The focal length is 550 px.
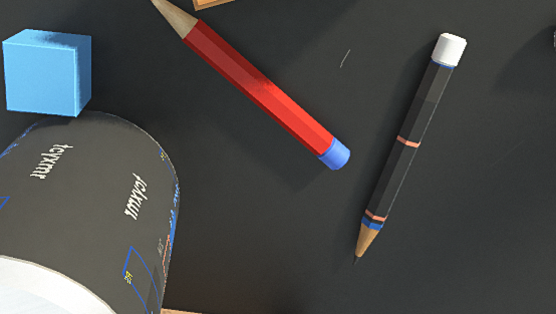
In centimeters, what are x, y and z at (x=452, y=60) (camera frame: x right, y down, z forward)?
(6.4, -3.6, 20.9)

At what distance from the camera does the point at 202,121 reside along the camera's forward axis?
22.1 cm

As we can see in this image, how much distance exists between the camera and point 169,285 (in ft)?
0.823

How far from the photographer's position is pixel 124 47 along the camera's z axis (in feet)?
0.676

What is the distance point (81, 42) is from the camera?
19.2 cm

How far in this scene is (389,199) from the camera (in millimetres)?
231

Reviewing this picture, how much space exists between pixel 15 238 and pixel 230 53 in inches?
4.16

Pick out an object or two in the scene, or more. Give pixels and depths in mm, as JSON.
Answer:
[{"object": "can", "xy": [28, 278], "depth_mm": 118}, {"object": "cube", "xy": [47, 72], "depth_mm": 183}, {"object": "pencil", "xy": [409, 137], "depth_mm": 221}]

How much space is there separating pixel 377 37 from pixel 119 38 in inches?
3.87

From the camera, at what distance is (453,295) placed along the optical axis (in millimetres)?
265

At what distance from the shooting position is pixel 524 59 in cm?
22.1

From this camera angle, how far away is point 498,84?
22.5 centimetres

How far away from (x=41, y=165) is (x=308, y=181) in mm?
112

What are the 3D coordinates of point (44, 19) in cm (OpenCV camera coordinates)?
(-8.7, -5.1, 20.0)
